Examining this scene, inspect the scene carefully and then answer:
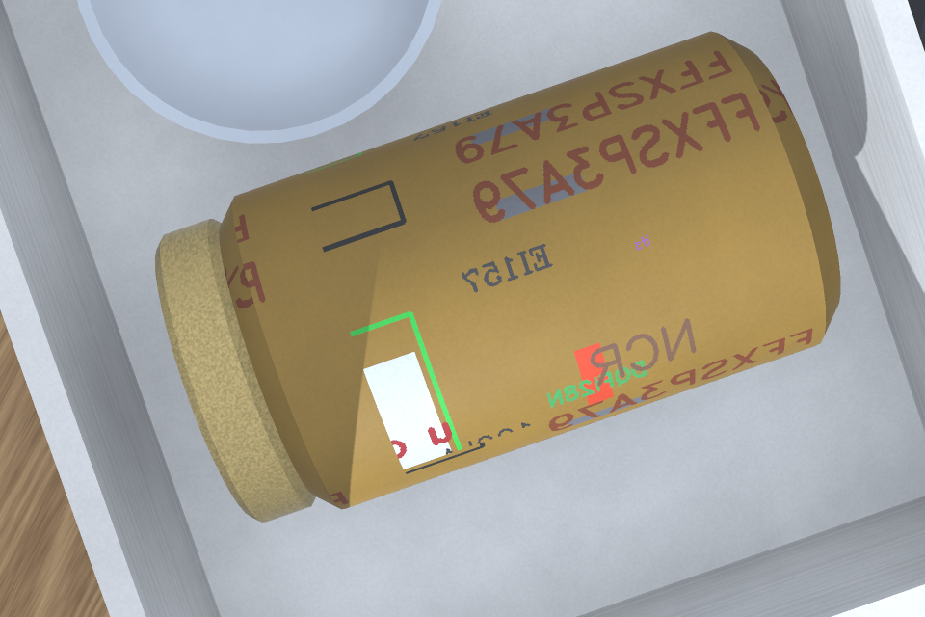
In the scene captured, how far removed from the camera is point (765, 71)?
0.34m

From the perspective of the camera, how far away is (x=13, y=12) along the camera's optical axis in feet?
1.32

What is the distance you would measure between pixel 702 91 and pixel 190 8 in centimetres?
13.6

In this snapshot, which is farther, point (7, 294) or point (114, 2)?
point (114, 2)

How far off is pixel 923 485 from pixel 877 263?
0.195ft

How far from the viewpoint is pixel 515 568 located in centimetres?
40.9

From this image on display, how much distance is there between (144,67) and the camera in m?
0.39

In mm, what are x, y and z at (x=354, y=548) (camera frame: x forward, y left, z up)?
(409, 28, -61)

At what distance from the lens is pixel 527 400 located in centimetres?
34.1

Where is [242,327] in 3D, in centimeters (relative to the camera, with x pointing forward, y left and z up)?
(33.6, 4.6, -0.4)

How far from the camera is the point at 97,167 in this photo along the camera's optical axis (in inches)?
15.91

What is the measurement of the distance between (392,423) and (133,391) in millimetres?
90

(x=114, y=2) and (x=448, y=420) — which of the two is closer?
(x=448, y=420)

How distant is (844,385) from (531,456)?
8.2 centimetres

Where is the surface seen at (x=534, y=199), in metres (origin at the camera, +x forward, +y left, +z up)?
(0.333, -0.015, 0.023)

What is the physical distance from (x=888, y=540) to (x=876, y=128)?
0.10 metres

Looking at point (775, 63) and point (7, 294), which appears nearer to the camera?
point (7, 294)

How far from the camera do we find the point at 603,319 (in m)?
0.33

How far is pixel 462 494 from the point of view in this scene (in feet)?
1.34

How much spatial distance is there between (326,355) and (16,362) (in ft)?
0.38

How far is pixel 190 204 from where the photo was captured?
1.328 ft
